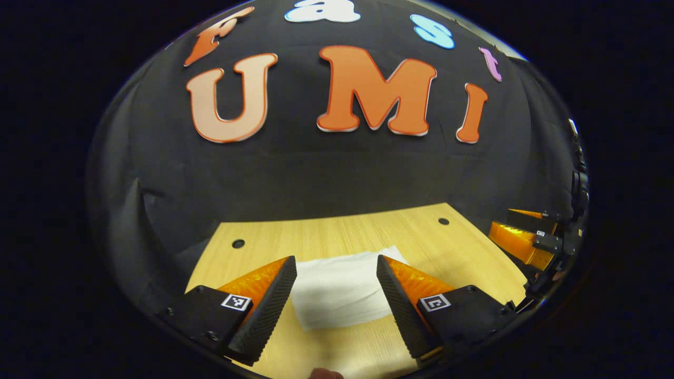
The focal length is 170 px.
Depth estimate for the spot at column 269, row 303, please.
8.0 cm
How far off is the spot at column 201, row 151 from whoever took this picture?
46.4 cm
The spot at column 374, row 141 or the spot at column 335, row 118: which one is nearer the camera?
the spot at column 335, row 118
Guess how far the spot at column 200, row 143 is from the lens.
44.3 cm
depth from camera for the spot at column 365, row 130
50.6 cm
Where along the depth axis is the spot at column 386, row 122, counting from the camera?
49.0 cm
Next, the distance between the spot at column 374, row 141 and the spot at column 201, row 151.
63.4 cm
